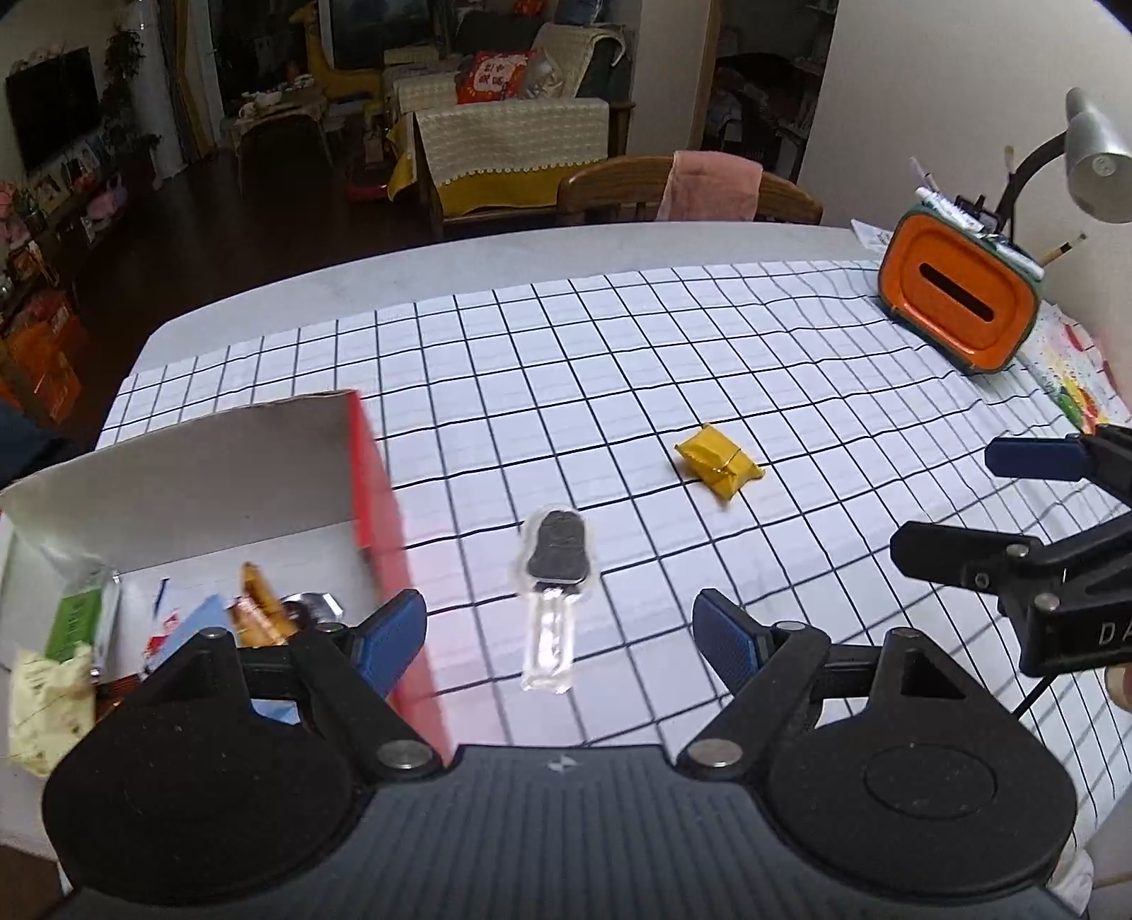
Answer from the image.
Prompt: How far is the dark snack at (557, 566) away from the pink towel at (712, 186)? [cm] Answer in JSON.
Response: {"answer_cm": 69.0}

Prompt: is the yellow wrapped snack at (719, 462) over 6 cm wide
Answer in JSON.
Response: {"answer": false}

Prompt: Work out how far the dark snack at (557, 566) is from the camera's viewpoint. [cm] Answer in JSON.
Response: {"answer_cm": 30.3}

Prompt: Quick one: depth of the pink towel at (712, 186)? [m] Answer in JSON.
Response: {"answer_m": 0.716}

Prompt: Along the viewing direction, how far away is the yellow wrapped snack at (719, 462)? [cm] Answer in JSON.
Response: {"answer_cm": 33.9}

